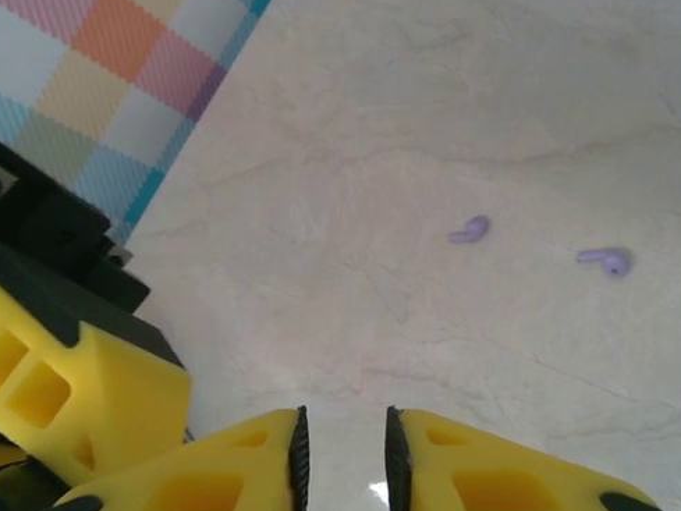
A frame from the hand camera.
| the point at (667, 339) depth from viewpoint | 330 millimetres |
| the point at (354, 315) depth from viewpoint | 472 millimetres |
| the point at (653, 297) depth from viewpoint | 341 millimetres |
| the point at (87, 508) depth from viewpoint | 62 millimetres |
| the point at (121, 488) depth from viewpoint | 66 millimetres |
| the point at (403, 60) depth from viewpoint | 527 millimetres |
